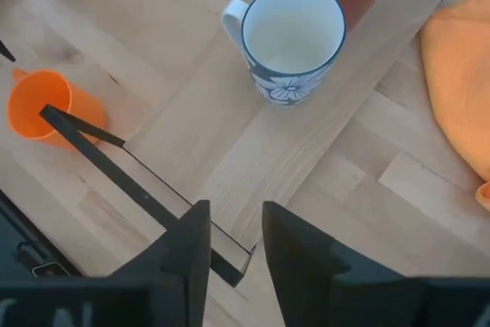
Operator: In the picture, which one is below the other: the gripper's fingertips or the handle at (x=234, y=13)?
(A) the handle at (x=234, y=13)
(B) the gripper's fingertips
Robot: B
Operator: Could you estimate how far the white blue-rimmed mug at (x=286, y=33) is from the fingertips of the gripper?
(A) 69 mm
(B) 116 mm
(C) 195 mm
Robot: C
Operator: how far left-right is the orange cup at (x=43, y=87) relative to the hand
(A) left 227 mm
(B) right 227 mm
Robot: A
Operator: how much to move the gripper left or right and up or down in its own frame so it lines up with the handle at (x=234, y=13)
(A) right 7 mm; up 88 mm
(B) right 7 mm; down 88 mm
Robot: A
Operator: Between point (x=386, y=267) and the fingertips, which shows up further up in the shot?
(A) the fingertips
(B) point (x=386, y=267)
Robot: A
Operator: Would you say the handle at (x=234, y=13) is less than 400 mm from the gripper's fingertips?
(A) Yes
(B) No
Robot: A
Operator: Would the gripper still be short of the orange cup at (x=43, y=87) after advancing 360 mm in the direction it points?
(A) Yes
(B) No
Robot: B
